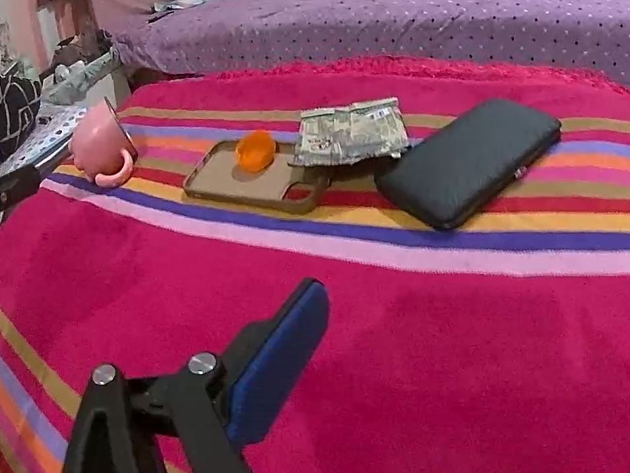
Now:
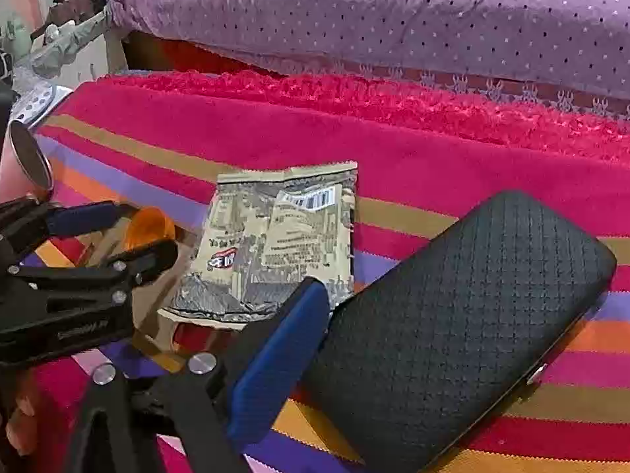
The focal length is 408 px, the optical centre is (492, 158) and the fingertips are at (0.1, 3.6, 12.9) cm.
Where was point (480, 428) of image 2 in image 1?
[490, 202]
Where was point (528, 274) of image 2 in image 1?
[509, 129]
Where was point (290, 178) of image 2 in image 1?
[354, 108]
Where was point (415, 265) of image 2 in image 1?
[442, 131]
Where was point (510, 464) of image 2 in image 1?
[511, 217]
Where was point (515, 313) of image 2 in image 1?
[504, 145]
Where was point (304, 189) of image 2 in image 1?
[366, 112]
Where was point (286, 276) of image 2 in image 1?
[368, 141]
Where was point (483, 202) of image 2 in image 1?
[478, 105]
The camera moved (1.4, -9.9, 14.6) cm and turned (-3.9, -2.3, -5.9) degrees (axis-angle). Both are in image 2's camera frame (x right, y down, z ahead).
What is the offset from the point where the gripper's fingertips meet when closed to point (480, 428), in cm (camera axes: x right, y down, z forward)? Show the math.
Match in image 1: (490, 202)
Lens distortion: too large to triangulate
Depth by eye ≈ 14.1 cm
Right of the camera ≈ -0.5 cm
Down from the camera ≈ 11.1 cm
Offset = (right, down, depth) − fingertips = (-0.5, 11.1, 14.1) − (0.1, 3.6, 12.9) = (-0.6, 7.5, 1.2) cm
Between the fingers? no
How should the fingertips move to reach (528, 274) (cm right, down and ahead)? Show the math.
Match in image 1: (509, 129)
Lens distortion: small
Corrected for the turn = (509, 129) rotated by (3.9, 2.3, 5.9) degrees = (530, 104)
Shift in y = 104 − 274 = -170 px
Pixels from centre = 104 − 158 = -54 px
Depth = (focal length × move down − pixels from centre × move ahead) / shift = (408 × (-9.9) − (-54) × 14.6) / (-170) = (-4039.2 − (-788.4)) / (-170) = -3250.8 / (-170) = 19.1 cm
Right of the camera ≈ 1.8 cm
Down from the camera ≈ 5.6 cm
Offset = (right, down, depth) − fingertips = (1.8, 5.6, 19.1) − (0.1, 3.6, 12.9) = (1.7, 2.0, 6.2) cm
Between the fingers? no
